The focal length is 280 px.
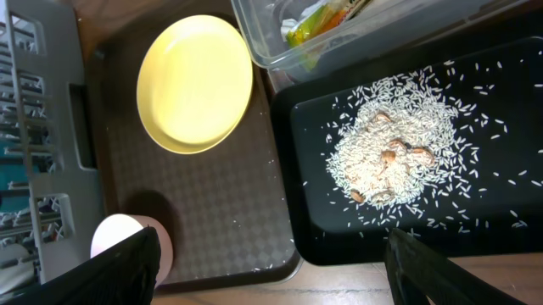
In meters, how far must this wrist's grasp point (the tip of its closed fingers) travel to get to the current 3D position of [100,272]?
0.05

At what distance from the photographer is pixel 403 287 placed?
0.07 m

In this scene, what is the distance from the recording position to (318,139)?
31.6 cm

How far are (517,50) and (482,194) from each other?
5.34 inches

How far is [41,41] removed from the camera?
0.43 meters

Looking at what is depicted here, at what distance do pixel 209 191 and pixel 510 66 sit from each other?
347mm

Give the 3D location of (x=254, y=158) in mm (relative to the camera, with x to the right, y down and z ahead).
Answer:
(-17, 9, 344)

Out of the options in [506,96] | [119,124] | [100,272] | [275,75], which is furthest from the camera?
[119,124]

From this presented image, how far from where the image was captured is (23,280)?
1.515 feet

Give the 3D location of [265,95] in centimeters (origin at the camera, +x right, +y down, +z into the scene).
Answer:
(-0.4, -6.8, 33.3)

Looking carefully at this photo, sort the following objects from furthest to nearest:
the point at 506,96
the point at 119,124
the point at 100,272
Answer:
the point at 119,124, the point at 506,96, the point at 100,272

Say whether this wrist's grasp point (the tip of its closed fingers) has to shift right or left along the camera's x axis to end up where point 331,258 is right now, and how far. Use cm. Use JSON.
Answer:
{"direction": "right", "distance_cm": 6.7}

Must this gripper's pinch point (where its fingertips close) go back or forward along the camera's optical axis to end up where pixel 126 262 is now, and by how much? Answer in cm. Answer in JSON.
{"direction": "back", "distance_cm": 2.0}

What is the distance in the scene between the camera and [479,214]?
10.00 inches

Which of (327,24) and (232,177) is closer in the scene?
(327,24)

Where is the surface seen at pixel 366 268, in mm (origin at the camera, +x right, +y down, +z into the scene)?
(104, 125, 293)

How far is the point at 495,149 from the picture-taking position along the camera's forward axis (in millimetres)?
252

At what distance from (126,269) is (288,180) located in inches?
9.67

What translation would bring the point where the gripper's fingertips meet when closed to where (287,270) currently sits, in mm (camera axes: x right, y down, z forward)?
(21, 104, 225)

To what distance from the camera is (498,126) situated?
0.825 feet

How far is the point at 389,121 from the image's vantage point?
0.28m

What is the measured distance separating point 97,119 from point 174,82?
0.17 meters

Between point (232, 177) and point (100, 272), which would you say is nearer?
point (100, 272)

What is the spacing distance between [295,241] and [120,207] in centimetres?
29.0

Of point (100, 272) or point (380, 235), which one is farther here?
point (380, 235)

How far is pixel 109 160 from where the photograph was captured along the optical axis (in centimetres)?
43.8

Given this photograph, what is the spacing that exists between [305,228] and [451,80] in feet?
0.70
